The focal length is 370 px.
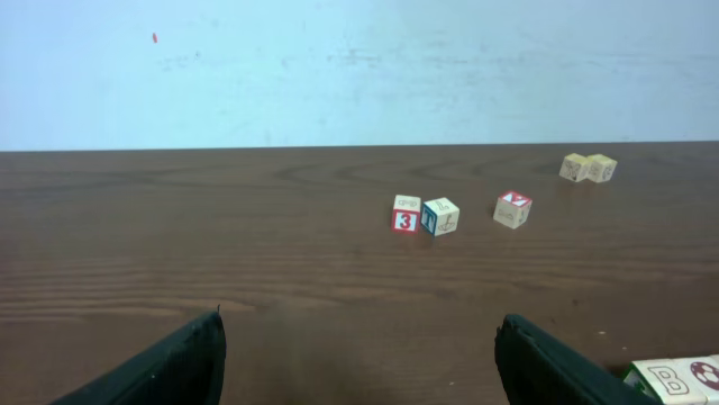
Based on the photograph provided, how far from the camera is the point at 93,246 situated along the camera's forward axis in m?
0.376

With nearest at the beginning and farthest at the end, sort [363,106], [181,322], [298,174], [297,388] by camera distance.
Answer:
[297,388] < [181,322] < [298,174] < [363,106]

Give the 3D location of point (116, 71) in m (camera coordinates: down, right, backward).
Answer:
(-0.186, -0.347, -0.509)

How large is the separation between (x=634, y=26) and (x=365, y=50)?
42.1cm

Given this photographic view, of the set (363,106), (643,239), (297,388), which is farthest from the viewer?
(363,106)

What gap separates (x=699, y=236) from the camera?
42.4 centimetres

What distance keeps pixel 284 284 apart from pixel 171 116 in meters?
0.366

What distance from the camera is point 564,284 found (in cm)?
35.1

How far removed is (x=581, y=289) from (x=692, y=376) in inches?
4.46

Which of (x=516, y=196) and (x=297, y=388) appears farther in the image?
(x=516, y=196)

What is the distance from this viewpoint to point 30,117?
0.528 meters

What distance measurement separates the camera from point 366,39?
1.728 ft

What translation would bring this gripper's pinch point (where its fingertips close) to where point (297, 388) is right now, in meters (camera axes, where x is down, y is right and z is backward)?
(0.096, -0.045, -0.159)

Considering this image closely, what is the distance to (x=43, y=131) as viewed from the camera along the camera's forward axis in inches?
21.26

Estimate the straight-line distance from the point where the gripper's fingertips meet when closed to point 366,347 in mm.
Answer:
205

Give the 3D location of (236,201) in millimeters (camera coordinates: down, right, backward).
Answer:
(-2, -158, -458)

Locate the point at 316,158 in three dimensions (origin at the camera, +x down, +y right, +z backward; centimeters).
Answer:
(-7.1, -7.2, -57.0)

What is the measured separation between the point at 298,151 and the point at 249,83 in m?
0.124

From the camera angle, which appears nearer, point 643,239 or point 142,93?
point 643,239

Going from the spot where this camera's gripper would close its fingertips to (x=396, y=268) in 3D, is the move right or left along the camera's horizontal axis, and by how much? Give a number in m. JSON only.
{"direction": "right", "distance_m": 0.034}

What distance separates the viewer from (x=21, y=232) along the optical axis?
1.287 feet

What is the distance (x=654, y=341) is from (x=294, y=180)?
421 millimetres

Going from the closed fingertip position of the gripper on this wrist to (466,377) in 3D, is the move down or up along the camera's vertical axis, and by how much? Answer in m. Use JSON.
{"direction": "down", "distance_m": 0.093}

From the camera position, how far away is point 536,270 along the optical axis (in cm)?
36.7

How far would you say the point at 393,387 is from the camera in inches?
10.13

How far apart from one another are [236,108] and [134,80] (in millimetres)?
144

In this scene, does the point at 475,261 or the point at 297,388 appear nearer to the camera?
the point at 297,388
